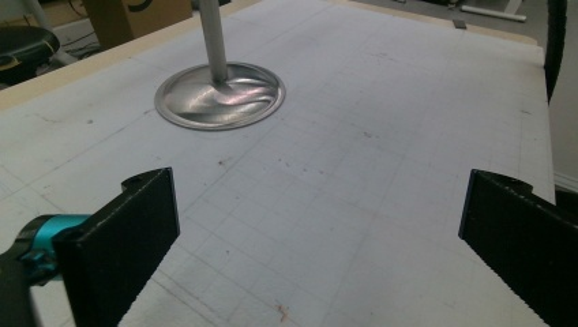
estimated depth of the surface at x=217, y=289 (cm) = 18
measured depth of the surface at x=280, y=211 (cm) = 23
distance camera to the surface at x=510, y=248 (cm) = 7
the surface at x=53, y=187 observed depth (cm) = 24
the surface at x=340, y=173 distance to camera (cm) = 26
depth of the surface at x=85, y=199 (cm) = 23
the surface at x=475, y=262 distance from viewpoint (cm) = 20
